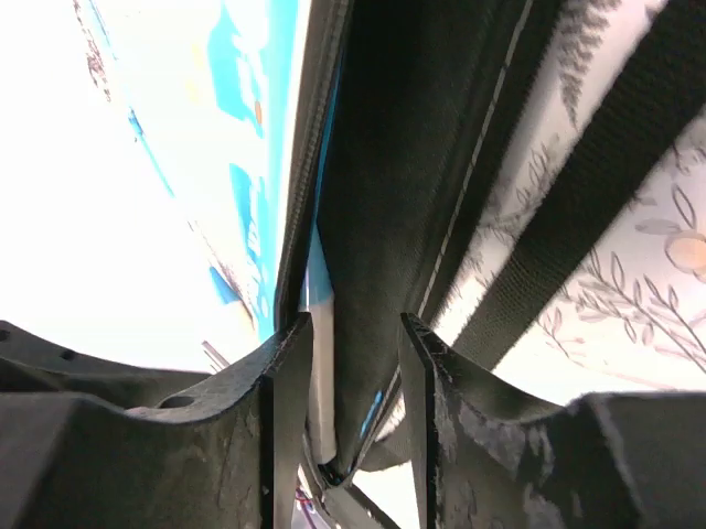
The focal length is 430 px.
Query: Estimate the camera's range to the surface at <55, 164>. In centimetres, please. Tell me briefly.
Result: In camera coordinates, the surface at <55, 164> has a depth of 61.8 cm.
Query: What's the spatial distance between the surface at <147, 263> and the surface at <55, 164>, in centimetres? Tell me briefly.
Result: Straight-line distance, the surface at <147, 263> to the surface at <55, 164>: 19.1 cm.
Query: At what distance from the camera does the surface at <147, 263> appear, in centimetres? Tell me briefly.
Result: From the viewpoint of this photo, the surface at <147, 263> is 70.7 cm away.
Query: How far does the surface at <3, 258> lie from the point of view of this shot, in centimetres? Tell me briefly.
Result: The distance from the camera to the surface at <3, 258> is 60.0 cm.
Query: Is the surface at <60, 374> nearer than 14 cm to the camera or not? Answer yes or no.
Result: no
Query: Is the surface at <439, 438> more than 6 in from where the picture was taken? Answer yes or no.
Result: no
